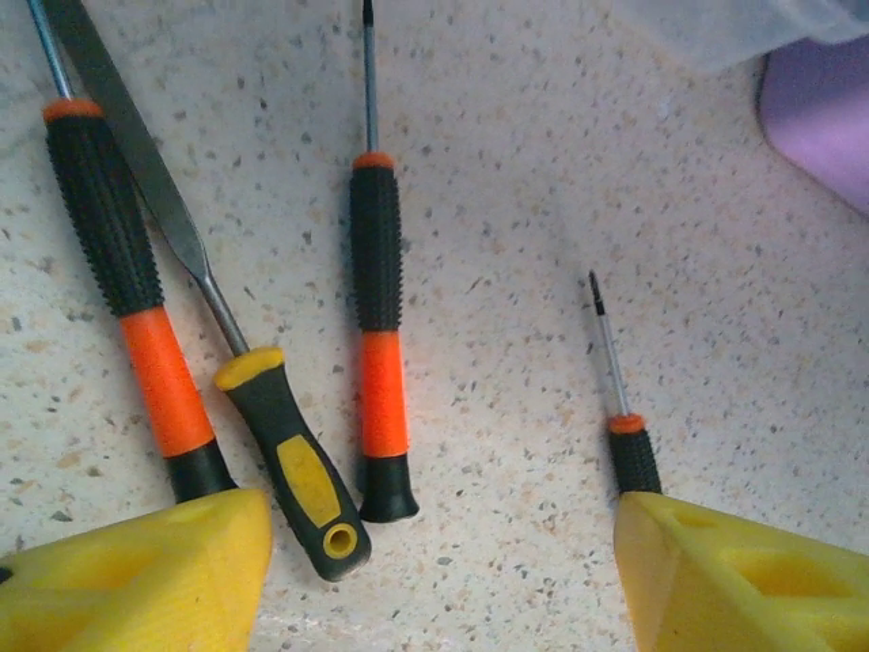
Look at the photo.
left or right the longer screwdriver at x=95, y=182 = left
sideways move to the yellow-black screwdriver handle at x=315, y=501 = left by 3.0 centimetres
TCP to the yellow-black screwdriver handle at x=315, y=501 along tool axis = 2.4 centimetres
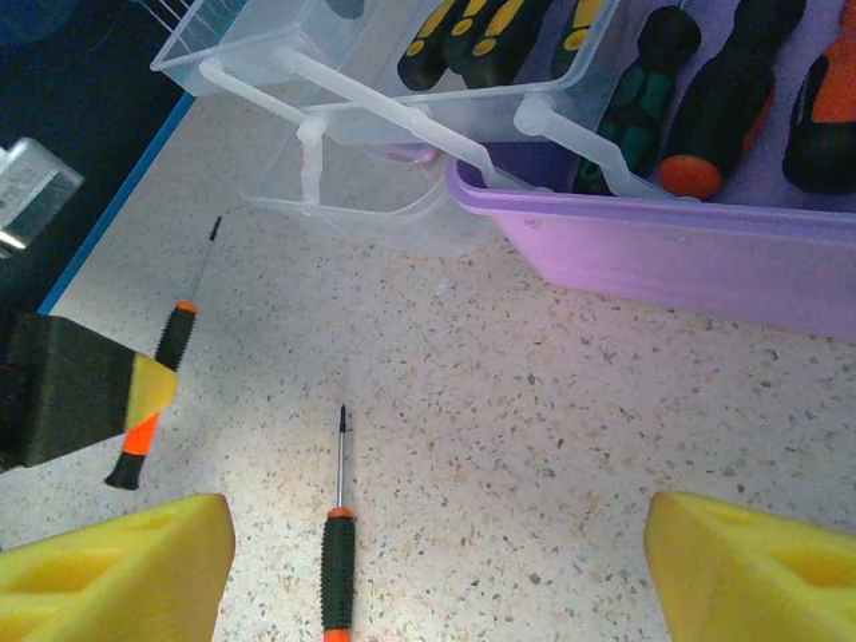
left or right the red-and-black screwdriver at x=123, y=478 = left
TCP to the red-and-black screwdriver at x=123, y=478 along tool axis = 12.5 centimetres
